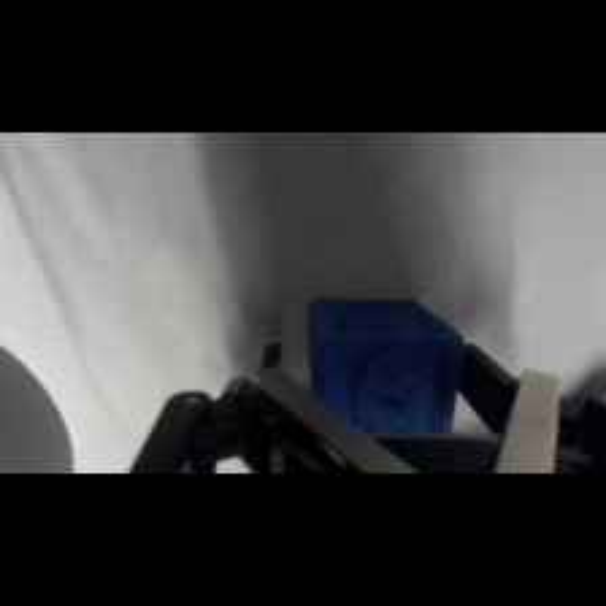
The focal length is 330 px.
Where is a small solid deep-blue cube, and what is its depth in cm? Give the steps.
Pixel: (382, 366)
Endpoints: (312, 367), (458, 367)
Span in pixels = 458 - 312 = 146 px
True span ~ 5.7 cm
Distance = focal length * true span / span in pixels = 330 * 5.7 / 146 = 12.9 cm
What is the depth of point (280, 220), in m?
0.160
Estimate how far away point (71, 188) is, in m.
0.157
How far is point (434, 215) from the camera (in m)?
0.159
